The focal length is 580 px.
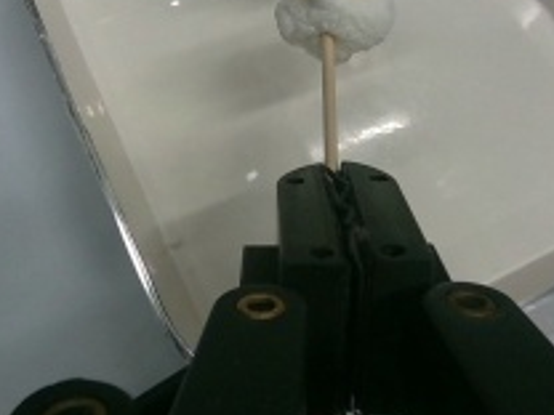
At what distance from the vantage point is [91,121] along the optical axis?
0.447 ft

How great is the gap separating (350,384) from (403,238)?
22mm

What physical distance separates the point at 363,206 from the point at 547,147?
0.091m

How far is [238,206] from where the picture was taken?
13.9cm

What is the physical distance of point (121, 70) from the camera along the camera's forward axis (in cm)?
15.0

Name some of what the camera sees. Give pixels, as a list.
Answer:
- thin wooden skewer (331, 115)

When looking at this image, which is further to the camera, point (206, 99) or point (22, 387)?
point (206, 99)

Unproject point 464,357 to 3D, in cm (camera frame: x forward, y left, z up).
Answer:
(6.1, -2.0, -1.6)

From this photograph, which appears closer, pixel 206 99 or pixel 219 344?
pixel 219 344

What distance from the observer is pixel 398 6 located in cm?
17.0

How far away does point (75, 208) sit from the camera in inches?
5.33

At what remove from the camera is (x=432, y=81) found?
0.161 m

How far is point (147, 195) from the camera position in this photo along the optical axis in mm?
136

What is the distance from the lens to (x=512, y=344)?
2.50 inches

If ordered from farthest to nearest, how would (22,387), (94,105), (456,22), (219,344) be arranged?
1. (456,22)
2. (94,105)
3. (22,387)
4. (219,344)

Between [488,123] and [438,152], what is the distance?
0.019 metres

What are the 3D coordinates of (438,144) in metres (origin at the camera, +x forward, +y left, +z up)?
(0.153, -0.043, 0.017)

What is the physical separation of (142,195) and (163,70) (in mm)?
38
